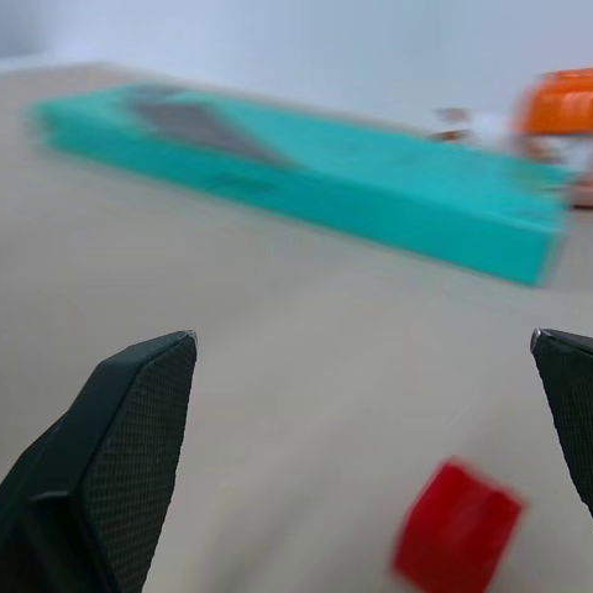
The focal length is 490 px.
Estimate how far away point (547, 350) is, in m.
0.096
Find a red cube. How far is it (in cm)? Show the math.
Position in the image: (457, 541)
Edge pixels: (410, 510), (502, 554)
Apparent size = √((502 − 410)² + (554 − 510)²) = 102 px
True size ≈ 2.9 cm
Depth = focal length × true size / apparent size = 490 × 2.9 / 102 = 13.9 cm
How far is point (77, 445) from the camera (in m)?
0.060
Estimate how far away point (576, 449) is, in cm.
8.5
